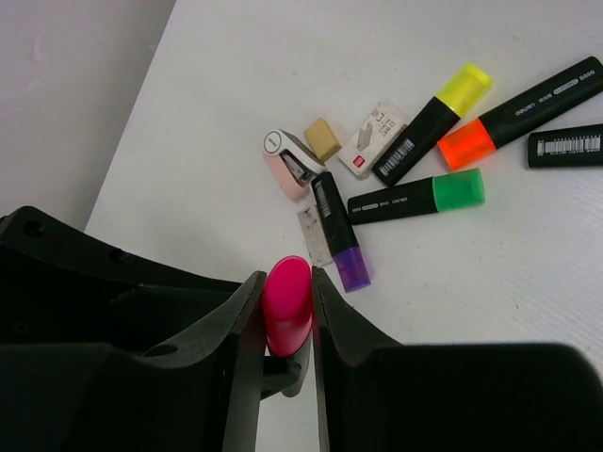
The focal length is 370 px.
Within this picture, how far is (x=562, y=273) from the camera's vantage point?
238mm

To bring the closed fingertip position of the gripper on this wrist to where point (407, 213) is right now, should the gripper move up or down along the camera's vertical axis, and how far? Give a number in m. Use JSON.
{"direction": "up", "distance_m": 0.031}

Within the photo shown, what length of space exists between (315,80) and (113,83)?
360 mm

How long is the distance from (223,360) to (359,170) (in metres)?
0.26

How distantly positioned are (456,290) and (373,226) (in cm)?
8.2

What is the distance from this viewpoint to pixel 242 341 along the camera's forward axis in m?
0.08

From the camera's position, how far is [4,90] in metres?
0.46

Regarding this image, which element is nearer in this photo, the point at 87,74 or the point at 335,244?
the point at 335,244

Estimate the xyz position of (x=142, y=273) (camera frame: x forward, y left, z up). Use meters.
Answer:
(0.157, 0.068, -0.019)

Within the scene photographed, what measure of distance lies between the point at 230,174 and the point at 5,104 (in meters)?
0.32

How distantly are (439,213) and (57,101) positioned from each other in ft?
1.72

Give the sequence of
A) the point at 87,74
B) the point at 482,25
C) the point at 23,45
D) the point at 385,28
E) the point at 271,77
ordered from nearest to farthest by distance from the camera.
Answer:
the point at 482,25, the point at 385,28, the point at 271,77, the point at 23,45, the point at 87,74

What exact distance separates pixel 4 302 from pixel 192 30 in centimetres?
43.1

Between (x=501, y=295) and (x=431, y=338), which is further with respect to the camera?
(x=431, y=338)

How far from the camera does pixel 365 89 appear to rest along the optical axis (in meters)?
0.33

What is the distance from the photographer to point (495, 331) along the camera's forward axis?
25.7cm

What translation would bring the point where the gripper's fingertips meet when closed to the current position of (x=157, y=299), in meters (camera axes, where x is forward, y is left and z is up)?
(0.007, 0.056, -0.011)

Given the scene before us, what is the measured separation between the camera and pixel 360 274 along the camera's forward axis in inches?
11.77

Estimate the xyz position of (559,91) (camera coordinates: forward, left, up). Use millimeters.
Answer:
(234, -163, 87)

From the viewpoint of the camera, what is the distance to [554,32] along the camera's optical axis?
25.0 centimetres

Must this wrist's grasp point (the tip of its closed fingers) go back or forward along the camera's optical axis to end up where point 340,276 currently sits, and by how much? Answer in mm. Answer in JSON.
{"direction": "forward", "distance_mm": 166}

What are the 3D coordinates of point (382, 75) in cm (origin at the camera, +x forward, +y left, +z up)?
(31.7, -6.7, 13.1)

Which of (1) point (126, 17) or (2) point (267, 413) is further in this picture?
(1) point (126, 17)

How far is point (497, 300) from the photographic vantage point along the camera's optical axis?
25.8 centimetres

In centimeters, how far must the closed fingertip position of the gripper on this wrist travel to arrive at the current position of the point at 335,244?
16.7

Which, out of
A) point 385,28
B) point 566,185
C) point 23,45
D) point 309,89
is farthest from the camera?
point 23,45

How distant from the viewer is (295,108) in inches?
14.39
